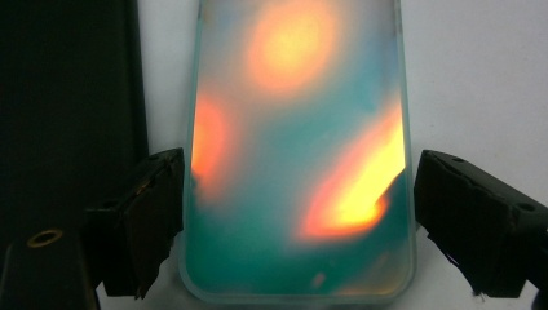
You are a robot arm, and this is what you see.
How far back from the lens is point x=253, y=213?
Approx. 8.3 cm

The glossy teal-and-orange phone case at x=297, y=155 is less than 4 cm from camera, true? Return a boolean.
False

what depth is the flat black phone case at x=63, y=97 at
Approx. 9.5 cm

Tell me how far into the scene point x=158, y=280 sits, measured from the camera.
Approx. 8.3 cm

